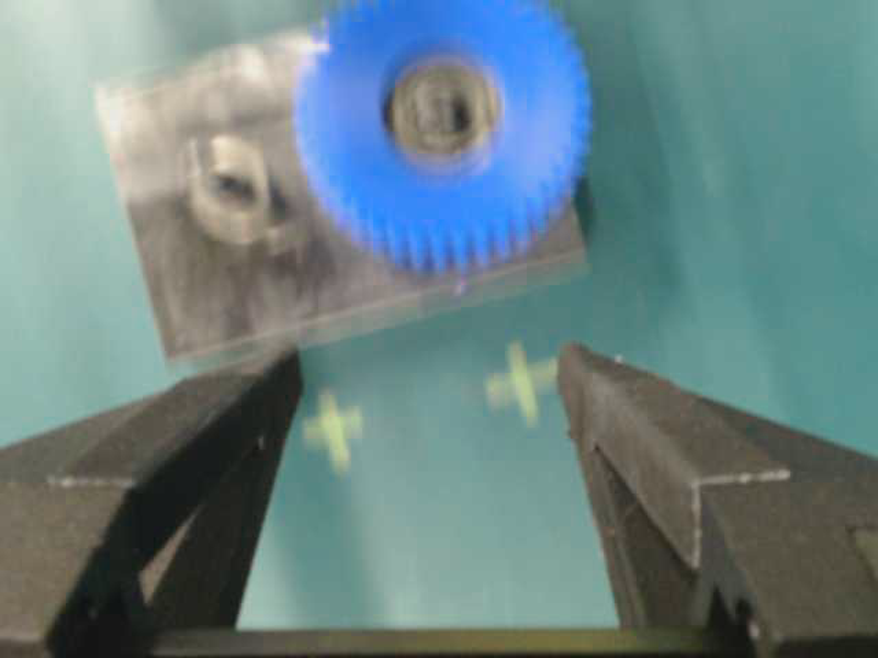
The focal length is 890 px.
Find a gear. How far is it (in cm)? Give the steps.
Pixel: (443, 117)
Opposite edges: (297, 136), (589, 136)
Apparent span = 589 - 297 = 292 px
Real span ≈ 8.2 cm
Depth = focal length × real span / apparent span = 890 × 8.2 / 292 = 25.0 cm
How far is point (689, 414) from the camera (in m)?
0.110
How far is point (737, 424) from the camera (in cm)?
10.7
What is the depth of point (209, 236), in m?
0.302
